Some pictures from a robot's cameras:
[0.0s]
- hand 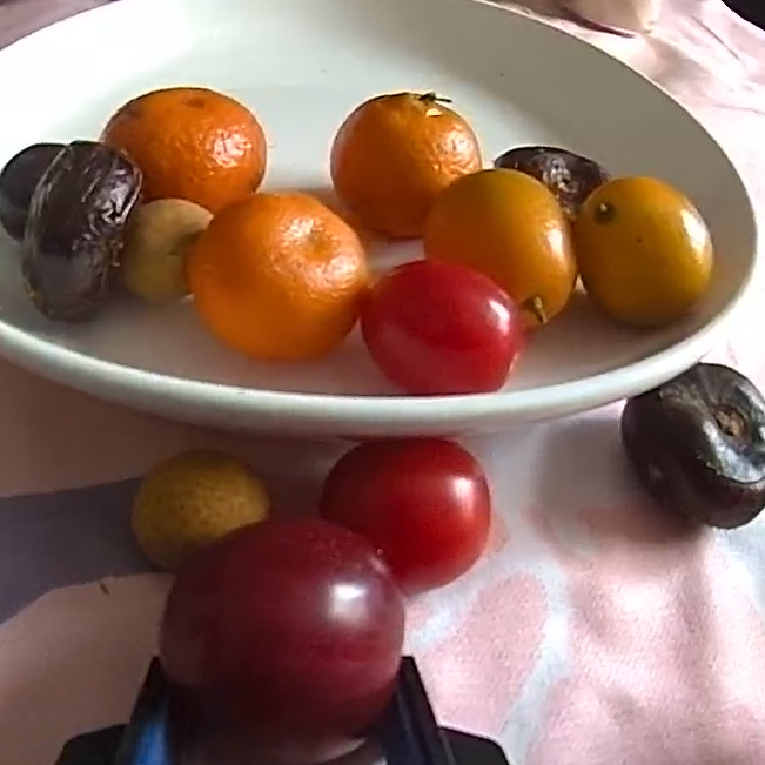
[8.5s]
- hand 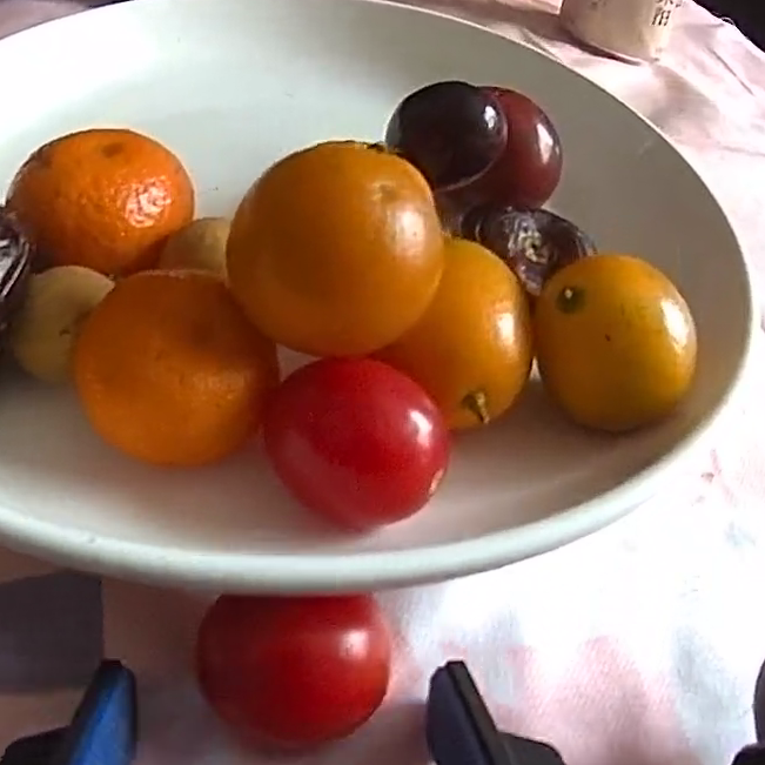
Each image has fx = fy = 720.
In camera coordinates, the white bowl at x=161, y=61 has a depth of 234 mm.
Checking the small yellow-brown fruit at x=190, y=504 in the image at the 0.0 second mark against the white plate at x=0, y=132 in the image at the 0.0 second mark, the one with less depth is the small yellow-brown fruit.
